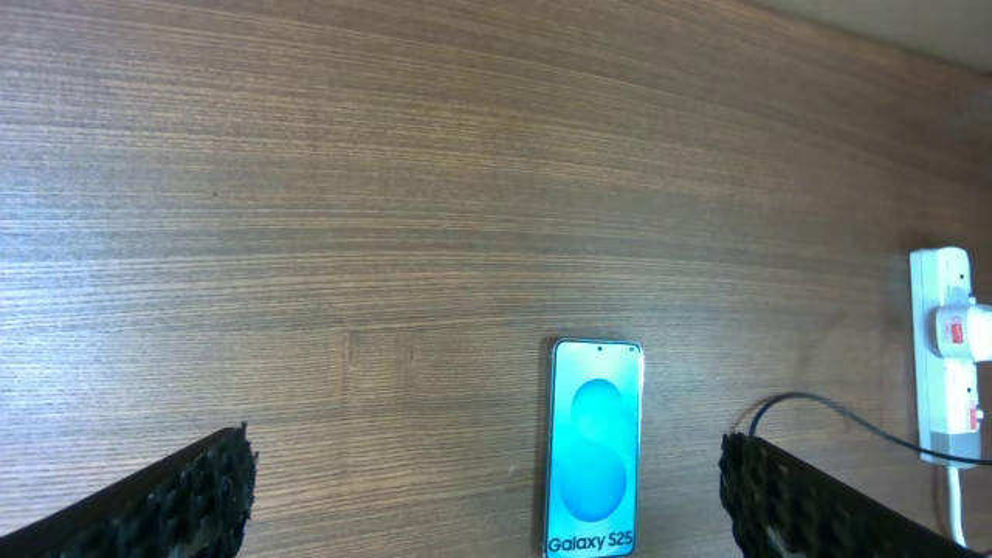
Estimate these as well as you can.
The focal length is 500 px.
Input: What left-right shift would put the TCP in line with the phone at (597, 366)? I need it in inches. Use signs: + is right.
Output: +2.7
Input: Would the hand remain short of the phone at (597, 366) following a 16 inches forward move along its axis? (Y/N)
Output: N
